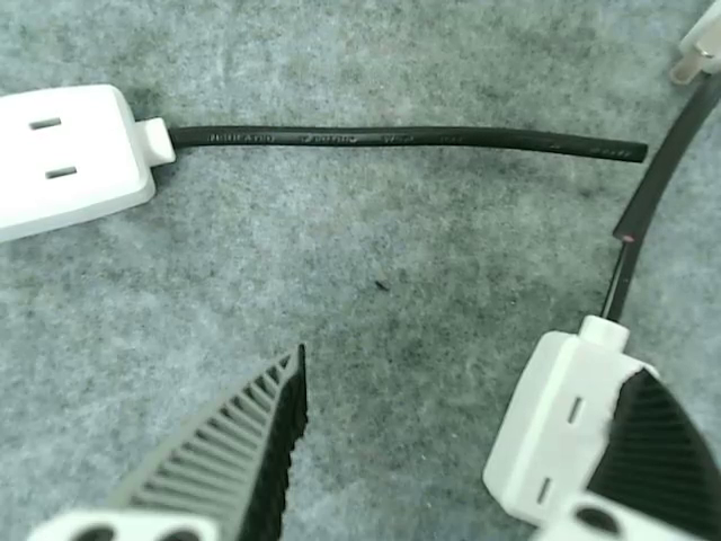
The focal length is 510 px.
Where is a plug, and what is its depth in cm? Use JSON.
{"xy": [79, 158], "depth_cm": 12.1}
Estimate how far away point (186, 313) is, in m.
0.142
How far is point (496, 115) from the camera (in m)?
0.153
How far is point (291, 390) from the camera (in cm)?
10.2
